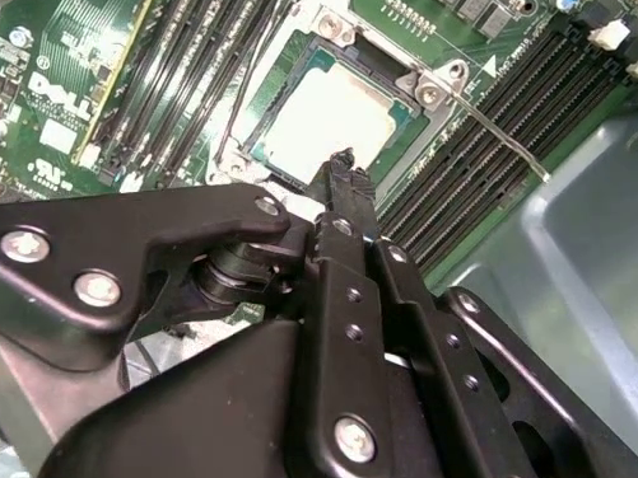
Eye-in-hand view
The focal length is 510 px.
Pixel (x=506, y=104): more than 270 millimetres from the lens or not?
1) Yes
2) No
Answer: 2
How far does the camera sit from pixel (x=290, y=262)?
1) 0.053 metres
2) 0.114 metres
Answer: 2
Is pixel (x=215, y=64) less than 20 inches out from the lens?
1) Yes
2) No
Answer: 1
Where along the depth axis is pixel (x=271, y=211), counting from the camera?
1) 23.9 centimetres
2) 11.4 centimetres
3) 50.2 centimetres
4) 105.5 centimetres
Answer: 2
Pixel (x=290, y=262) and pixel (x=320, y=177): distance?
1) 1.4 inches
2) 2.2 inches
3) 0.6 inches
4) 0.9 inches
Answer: 2
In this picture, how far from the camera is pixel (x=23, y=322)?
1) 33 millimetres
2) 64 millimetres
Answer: 2
